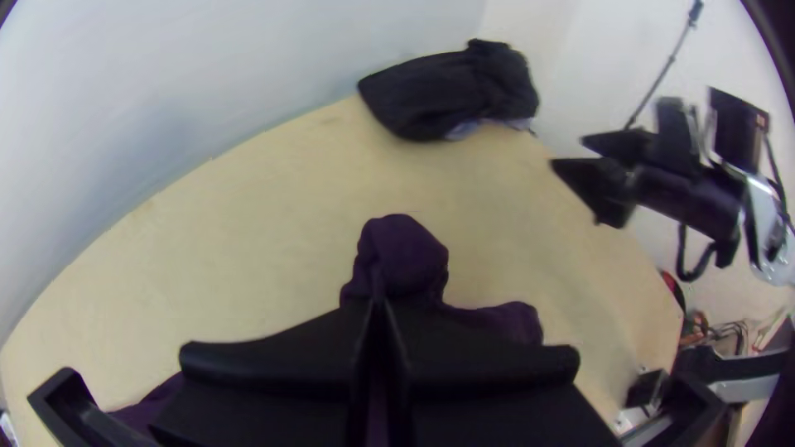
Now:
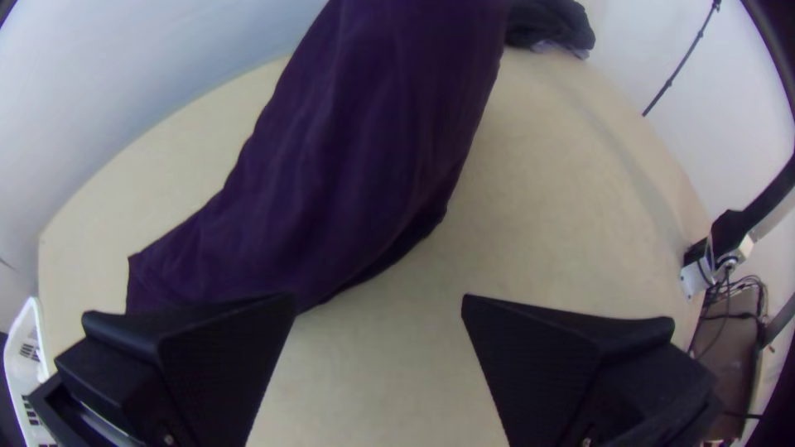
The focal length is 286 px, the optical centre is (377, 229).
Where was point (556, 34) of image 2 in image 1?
[483, 109]
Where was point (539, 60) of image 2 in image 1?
[452, 154]
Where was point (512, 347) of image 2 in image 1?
on the gripper
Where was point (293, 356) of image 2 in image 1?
out of view
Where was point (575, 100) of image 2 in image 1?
[497, 217]
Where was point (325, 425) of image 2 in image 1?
out of view
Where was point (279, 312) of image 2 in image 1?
on the gripper
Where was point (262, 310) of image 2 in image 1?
on the gripper
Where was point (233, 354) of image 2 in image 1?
on the gripper
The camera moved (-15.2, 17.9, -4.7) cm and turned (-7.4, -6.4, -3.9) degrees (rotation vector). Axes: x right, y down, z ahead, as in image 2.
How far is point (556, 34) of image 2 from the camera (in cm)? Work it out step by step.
Match in image 1: (483, 109)
Lens distortion: too large to triangulate
Estimated depth ≈ 39.8 cm
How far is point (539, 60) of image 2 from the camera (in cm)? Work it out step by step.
Match in image 1: (452, 154)
Lens distortion: too large to triangulate
Estimated depth ≈ 42.0 cm
